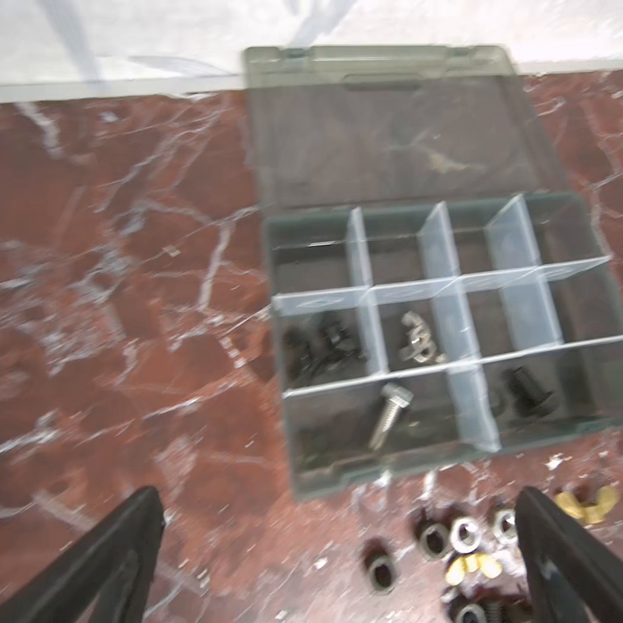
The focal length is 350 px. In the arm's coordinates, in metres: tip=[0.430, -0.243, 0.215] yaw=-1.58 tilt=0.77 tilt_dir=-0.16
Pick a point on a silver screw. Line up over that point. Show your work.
Silver screw: pixel (397, 396)
Where the gripper would land: (304, 453)
Gap right in the image ~ 0.073 m
Gap up in the image ~ 0.041 m
Image right, in the arm's axes = (cos(yaw), sin(yaw)) = (cos(-1.58), sin(-1.58)) = (-0.009, -1.000)
Image up, in the arm's axes = (-sin(yaw), cos(yaw)) = (1.000, -0.009)
Move = gap right * image right + gap up * image up = 0.073 * (-0.009, -1.000) + 0.041 * (1.000, -0.009) = (0.040, -0.073) m
Goal = tip + move = (0.430, -0.243) + (0.040, -0.073) = (0.470, -0.316) m
Length of the move = sqrt(0.040**2 + (-0.073)**2) = 0.083 m
Lined up already (within 0.02 m)? 0.083 >= 0.02, so no
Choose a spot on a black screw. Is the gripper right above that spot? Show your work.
Black screw: pixel (539, 401)
Where the gripper would land: (304, 453)
Gap right in the image ~ 0.202 m
Gap up in the image ~ 0.037 m
Image right, in the arm's axes = (cos(yaw), sin(yaw)) = (cos(-1.58), sin(-1.58)) = (-0.009, -1.000)
Image up, in the arm's axes = (-sin(yaw), cos(yaw)) = (1.000, -0.009)
Move = gap right * image right + gap up * image up = 0.202 * (-0.009, -1.000) + 0.037 * (1.000, -0.009) = (0.035, -0.202) m
Goal = tip + move = (0.430, -0.243) + (0.035, -0.202) = (0.465, -0.445) m
Length of the move = sqrt(0.035**2 + (-0.202)**2) = 0.205 m
Lined up (within 0.02 m)? 0.205 >= 0.02, so no
